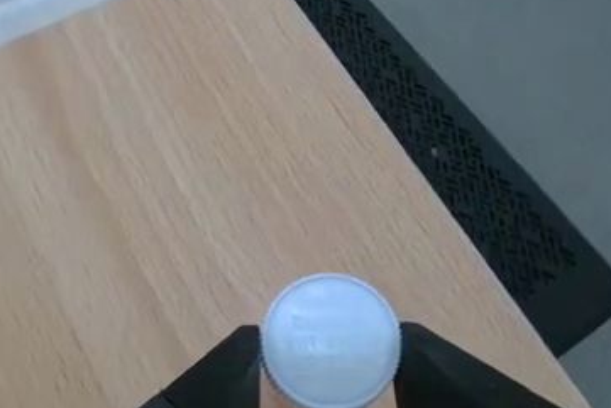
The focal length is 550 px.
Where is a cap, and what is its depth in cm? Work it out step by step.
Location: (330, 327)
Opposite edges: (279, 294), (381, 390)
Apparent size = sqrt((381 - 279)**2 + (390 - 294)**2) = 140 px
True size ~ 2.6 cm
Depth = focal length * true size / apparent size = 550 * 2.6 / 140 = 10.2 cm
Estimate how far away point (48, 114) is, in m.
0.190
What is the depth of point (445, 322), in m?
0.167
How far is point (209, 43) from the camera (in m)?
0.200
